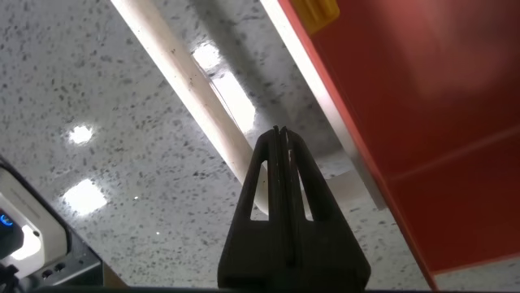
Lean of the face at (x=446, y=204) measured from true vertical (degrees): 19°
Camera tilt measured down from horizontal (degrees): 64°
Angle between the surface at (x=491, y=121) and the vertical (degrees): 83°
